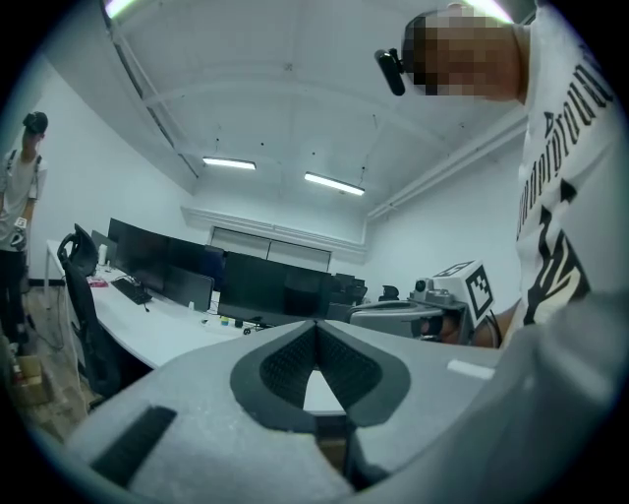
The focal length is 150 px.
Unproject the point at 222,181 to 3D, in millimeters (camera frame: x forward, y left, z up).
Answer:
(3736, 2671, 1945)

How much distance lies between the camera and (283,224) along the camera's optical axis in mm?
3719

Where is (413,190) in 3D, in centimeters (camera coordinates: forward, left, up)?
(227.0, -178.0, 103.1)

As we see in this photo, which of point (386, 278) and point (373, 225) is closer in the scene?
point (386, 278)

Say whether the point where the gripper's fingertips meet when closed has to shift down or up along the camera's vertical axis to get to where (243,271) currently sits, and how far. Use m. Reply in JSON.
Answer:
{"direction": "down", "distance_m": 0.072}

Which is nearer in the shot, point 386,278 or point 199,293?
point 199,293

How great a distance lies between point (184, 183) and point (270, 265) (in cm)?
447.9

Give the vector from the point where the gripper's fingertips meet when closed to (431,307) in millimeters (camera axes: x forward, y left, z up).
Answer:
(32, -132, -18)

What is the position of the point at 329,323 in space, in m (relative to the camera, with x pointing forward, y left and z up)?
(0.105, -0.012, -0.057)

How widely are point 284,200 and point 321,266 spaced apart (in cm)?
207.7

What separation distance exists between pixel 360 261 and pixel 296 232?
1.957 meters

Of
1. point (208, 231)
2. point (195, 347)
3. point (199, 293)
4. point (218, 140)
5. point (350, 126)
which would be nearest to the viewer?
point (195, 347)

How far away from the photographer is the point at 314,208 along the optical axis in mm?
3866

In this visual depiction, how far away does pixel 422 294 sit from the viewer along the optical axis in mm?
177

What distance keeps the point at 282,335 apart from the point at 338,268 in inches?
159.43

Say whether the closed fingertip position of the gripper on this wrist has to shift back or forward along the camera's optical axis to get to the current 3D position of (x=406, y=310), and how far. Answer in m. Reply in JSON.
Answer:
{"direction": "forward", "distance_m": 0.031}

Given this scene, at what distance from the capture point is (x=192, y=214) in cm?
346.4

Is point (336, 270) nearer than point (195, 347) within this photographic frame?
No

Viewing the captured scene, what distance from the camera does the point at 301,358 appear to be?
0.269ft

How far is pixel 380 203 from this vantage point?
3.633 m

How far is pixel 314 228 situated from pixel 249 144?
98.30 inches

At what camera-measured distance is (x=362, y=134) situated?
2042 mm

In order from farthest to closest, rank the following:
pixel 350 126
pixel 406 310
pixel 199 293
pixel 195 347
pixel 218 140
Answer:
pixel 218 140, pixel 350 126, pixel 199 293, pixel 195 347, pixel 406 310

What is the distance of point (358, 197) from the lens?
3.763m

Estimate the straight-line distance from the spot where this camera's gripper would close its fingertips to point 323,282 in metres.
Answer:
0.738

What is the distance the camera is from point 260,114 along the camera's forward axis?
1.943 metres

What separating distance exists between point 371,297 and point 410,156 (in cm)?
311.1
